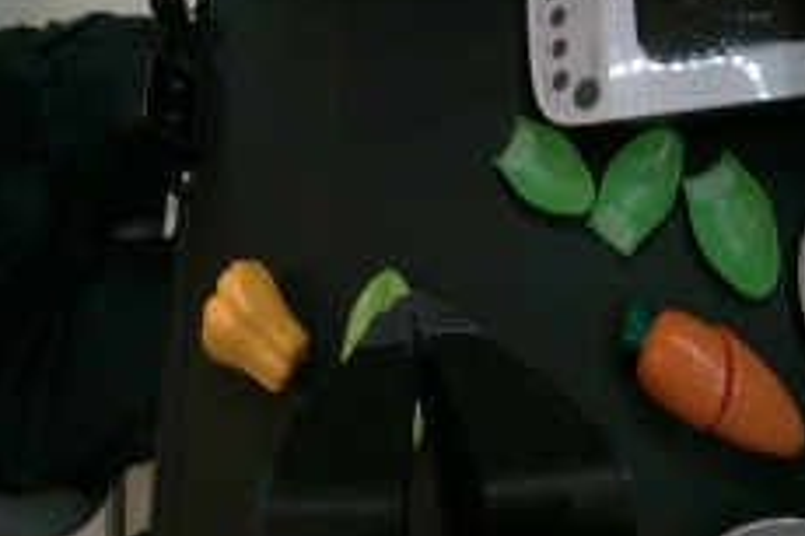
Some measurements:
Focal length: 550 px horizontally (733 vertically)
the carrot near x=719, y=383 camera distance:
23.8 centimeters.
the carrot near x=719, y=383–the yellow-orange pepper near x=253, y=320 distance:
23.8 centimeters.
the yellow-orange pepper near x=253, y=320 width, estimated:
6.0 centimeters.
distance camera to the yellow-orange pepper near x=253, y=320:
32.1 centimeters.
